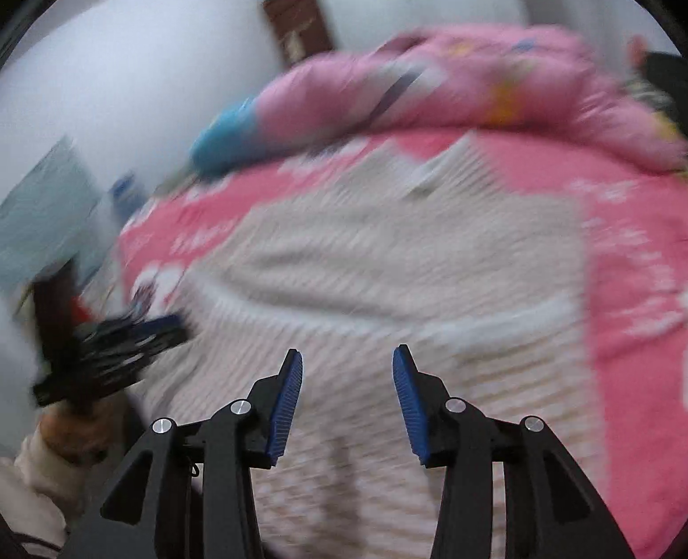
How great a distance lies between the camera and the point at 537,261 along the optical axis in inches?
6.51

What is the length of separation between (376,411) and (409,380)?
6.8 centimetres

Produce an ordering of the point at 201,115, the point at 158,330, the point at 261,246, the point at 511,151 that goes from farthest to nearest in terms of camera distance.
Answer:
the point at 201,115 → the point at 511,151 → the point at 261,246 → the point at 158,330

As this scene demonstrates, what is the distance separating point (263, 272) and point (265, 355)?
0.319 feet

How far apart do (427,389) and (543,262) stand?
149mm

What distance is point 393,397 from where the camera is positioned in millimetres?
151

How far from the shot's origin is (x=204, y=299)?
274mm

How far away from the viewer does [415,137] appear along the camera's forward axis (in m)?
0.53

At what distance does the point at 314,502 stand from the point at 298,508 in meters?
0.01

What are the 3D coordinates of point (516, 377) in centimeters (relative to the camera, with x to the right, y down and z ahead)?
(10.0, 5.6, 12.8)

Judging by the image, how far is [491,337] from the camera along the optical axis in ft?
0.48

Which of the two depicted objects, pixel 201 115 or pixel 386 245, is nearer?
pixel 386 245

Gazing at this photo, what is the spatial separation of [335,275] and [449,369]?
0.408ft

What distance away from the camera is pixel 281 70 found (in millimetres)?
2295

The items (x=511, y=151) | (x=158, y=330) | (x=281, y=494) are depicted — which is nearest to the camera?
(x=281, y=494)

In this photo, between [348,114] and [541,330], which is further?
[348,114]

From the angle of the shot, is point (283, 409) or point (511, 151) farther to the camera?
point (511, 151)

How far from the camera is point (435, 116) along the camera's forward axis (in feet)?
1.88

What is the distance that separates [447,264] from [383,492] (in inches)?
6.50

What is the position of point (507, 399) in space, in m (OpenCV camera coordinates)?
(0.092, 0.067, 0.124)

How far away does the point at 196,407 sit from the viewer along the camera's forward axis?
186 millimetres

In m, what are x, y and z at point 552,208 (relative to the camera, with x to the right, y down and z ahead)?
(0.190, -0.067, 0.190)

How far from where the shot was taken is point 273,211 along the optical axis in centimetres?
34.5
